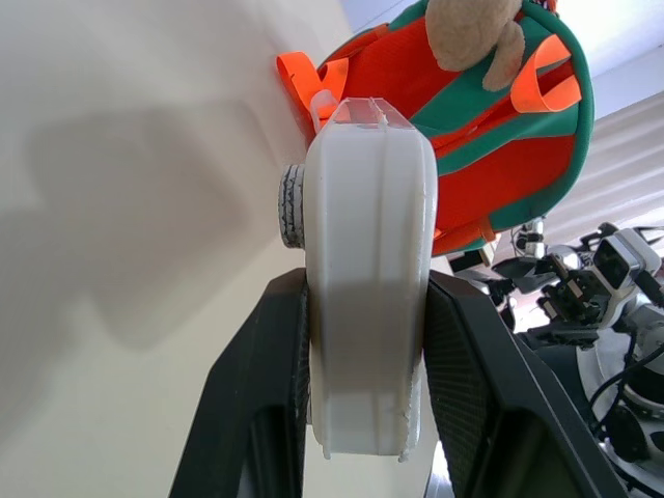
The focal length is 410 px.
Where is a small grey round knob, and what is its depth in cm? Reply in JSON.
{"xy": [292, 217], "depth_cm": 9.9}
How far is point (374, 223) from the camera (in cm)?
8.2
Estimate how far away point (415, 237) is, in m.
0.08
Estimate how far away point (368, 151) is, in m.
0.08
